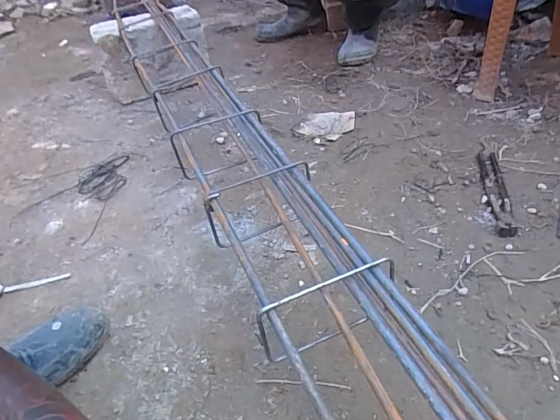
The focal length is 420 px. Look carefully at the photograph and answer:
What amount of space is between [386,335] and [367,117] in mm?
832

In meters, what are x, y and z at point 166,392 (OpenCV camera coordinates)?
(-0.150, 0.242, 0.575)

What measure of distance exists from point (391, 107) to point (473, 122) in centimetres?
21.7

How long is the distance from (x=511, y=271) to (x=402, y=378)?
26.8cm

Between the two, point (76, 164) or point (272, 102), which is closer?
point (76, 164)

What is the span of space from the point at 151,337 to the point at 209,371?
0.371 ft

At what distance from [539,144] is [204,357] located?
823 millimetres

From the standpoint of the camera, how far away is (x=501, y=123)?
980mm

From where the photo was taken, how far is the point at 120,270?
0.758 metres

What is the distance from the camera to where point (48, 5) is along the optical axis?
2403 millimetres

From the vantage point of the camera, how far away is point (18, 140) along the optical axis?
120.5 centimetres

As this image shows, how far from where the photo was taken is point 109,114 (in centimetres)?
125.6

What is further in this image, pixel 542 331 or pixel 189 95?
pixel 189 95

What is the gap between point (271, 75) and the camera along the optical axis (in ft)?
4.503

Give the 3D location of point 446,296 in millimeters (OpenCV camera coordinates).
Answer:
(255, 132, 631)

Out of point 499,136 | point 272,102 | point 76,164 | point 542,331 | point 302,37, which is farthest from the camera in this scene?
point 302,37

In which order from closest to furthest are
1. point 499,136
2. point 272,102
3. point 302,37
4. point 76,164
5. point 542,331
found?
point 542,331 < point 499,136 < point 76,164 < point 272,102 < point 302,37

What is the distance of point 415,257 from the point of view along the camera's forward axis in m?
0.703

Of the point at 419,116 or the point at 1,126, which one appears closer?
the point at 419,116

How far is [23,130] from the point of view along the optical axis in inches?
49.51

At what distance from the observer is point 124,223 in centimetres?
86.8

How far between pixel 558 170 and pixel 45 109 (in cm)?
140.3

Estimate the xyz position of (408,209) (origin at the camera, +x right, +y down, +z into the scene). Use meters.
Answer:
(0.248, -0.001, 0.799)
